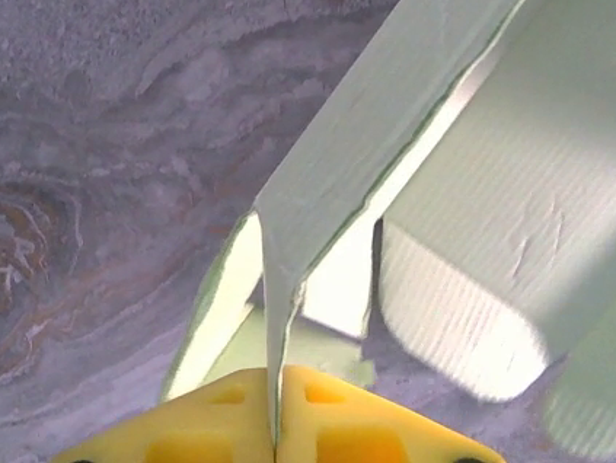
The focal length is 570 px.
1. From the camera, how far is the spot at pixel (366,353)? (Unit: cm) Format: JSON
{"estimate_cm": 23.5}
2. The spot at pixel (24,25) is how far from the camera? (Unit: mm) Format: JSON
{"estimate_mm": 212}
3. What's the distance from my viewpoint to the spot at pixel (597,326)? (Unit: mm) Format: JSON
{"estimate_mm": 237}
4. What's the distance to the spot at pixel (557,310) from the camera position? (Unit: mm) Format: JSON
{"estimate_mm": 233}
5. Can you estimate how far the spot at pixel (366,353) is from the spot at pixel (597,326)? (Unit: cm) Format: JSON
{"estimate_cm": 9.2}
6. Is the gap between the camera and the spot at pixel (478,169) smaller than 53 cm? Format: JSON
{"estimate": true}
